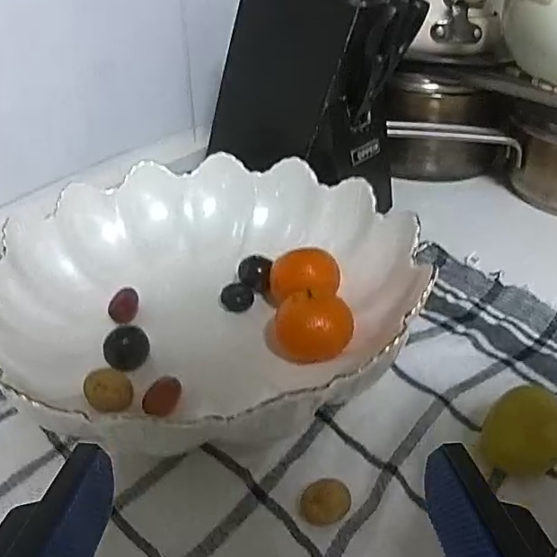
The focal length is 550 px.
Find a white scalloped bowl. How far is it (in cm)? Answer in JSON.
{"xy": [186, 228], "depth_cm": 43.0}
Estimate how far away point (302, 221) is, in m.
0.414
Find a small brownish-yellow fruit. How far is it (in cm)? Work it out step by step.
Position in the image: (322, 499)
Edges: (297, 511), (350, 494)
Size in pixels = √((350 - 297)² + (511 - 494)²) = 56 px
Real size ≈ 2.6 cm
Depth = focal length × real size / size in pixels = 550 × 2.6 / 56 = 25.5 cm
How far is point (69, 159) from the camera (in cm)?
44.3
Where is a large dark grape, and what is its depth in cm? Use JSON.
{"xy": [128, 347], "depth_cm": 31.8}
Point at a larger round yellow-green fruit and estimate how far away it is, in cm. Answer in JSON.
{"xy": [525, 430], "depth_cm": 24.4}
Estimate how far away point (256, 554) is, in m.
0.236
